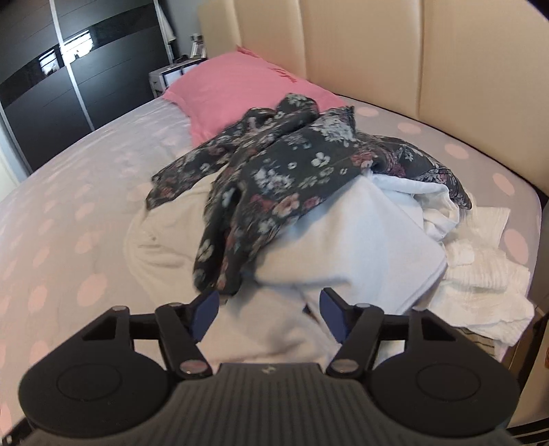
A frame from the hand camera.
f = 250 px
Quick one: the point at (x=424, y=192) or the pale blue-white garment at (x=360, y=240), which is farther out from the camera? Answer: point at (x=424, y=192)
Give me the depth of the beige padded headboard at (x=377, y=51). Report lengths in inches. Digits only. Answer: 22.5
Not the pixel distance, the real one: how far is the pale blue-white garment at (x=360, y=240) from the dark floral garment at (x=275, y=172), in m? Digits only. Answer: 0.097
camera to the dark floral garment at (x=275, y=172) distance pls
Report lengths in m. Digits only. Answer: 0.227
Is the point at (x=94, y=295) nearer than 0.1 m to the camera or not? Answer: no
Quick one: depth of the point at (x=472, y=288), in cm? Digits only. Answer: 22.8
